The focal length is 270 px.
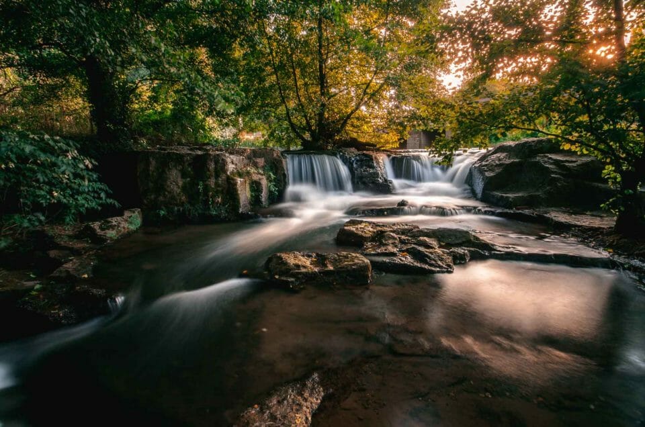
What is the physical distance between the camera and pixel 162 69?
505 cm

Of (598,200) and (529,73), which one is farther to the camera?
(598,200)

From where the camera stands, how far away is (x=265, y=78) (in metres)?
9.73

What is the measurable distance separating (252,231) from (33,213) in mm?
4067

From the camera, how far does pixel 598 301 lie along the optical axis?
9.70 feet

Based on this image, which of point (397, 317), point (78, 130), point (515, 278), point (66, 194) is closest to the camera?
point (397, 317)

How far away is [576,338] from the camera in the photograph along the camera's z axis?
2.31 meters

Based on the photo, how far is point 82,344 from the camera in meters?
2.42

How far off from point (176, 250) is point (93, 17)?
3881 millimetres

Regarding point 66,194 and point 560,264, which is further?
point 66,194

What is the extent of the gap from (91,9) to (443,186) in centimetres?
1104

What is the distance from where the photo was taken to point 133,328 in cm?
270

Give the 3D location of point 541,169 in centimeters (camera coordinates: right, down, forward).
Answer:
(595, -120, 723)

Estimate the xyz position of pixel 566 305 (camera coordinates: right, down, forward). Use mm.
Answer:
(2618, 990, 2848)

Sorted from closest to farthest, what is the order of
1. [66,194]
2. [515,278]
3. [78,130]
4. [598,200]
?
[515,278], [66,194], [598,200], [78,130]

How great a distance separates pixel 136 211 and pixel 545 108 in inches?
307

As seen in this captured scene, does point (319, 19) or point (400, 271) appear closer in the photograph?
point (400, 271)

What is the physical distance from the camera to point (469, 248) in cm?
429

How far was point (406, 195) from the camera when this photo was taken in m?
10.2

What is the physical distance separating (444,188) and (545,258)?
7.01 metres

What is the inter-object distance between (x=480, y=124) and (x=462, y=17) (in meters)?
1.55

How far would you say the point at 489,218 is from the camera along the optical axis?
6375 millimetres

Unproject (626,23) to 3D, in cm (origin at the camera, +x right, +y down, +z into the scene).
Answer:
(386, -242, 337)
